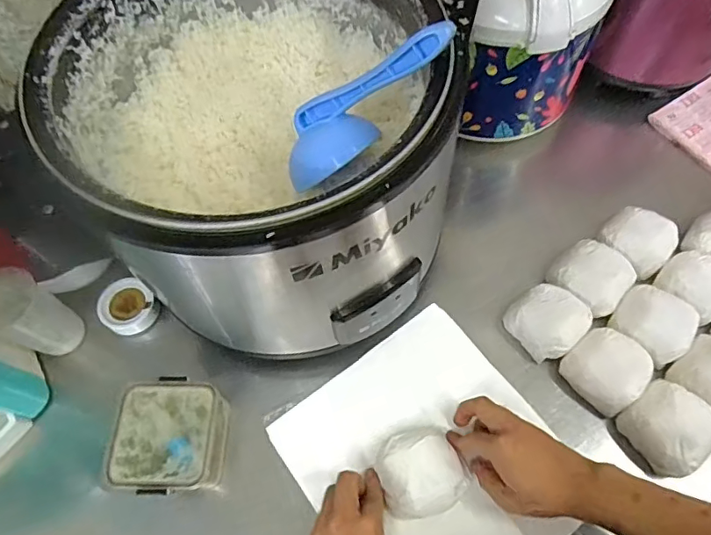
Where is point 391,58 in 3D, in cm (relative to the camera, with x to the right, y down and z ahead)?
(3.0, -17.2, 42.1)

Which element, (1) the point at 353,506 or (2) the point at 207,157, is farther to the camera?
(2) the point at 207,157

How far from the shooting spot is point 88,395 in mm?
705

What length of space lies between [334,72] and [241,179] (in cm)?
16.8

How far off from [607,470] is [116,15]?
63.1 cm

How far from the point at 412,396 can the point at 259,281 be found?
0.230 meters

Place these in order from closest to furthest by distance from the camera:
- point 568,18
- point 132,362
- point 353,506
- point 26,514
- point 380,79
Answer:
point 380,79
point 353,506
point 568,18
point 26,514
point 132,362

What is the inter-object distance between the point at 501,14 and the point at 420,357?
42.4 cm

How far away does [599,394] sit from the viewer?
55.3cm

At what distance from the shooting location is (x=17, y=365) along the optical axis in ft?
1.951

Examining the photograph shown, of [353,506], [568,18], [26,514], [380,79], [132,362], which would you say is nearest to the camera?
[380,79]

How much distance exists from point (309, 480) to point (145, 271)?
0.915 feet

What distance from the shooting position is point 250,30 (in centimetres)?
58.2

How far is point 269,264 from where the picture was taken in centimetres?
50.8

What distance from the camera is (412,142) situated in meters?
0.375

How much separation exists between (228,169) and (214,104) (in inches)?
3.12

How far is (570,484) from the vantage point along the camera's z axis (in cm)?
45.5

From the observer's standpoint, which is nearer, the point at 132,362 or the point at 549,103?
the point at 549,103

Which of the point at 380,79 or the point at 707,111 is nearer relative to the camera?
the point at 380,79

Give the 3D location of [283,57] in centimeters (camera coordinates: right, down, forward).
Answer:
(-8.1, -24.0, 59.1)

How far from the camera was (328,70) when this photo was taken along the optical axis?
0.593m

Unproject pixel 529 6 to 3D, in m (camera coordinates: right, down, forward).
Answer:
(0.192, -0.287, 0.557)

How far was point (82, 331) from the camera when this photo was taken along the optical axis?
2.170 ft
